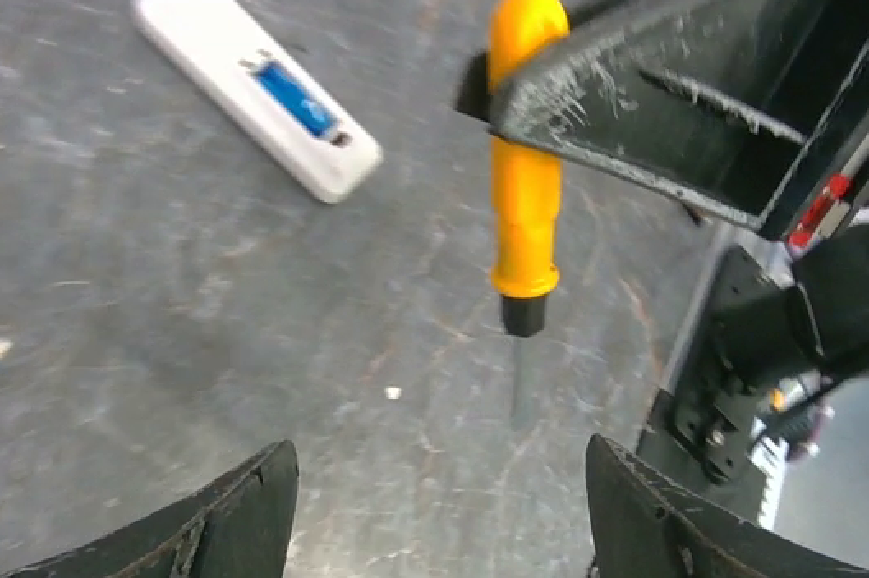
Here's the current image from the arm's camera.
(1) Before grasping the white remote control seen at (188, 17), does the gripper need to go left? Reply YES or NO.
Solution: YES
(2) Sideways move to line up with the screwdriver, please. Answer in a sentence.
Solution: I'd say 2 cm right.
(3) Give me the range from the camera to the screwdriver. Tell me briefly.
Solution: Roughly 13 cm from the viewpoint.
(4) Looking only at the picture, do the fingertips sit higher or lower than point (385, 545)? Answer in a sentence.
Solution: The fingertips are higher in the picture.
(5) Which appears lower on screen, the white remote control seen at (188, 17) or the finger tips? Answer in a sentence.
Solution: The finger tips are lower in the photo.
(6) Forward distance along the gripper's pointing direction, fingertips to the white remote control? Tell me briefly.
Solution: Estimated 25 cm.
